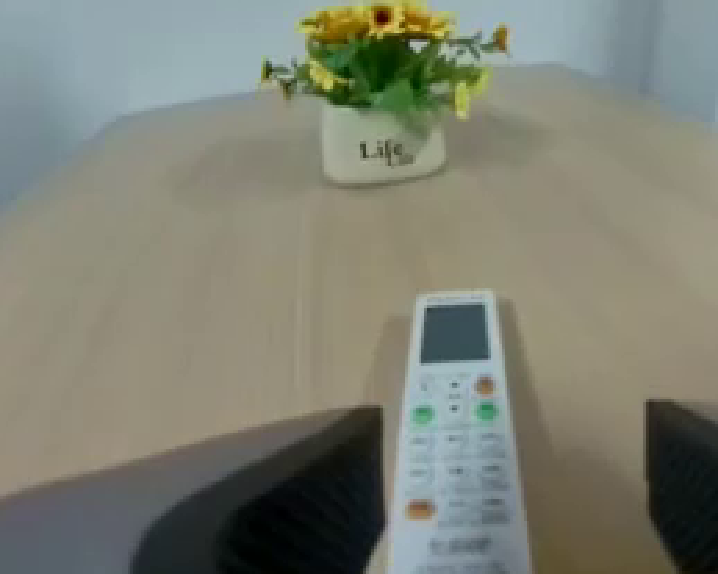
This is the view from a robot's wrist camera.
[INFO] the remote control camera depth: 155 mm
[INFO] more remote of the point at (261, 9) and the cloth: Not in view
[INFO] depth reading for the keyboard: No keyboard in this image
[INFO] depth of the point at (408, 131): 354 mm
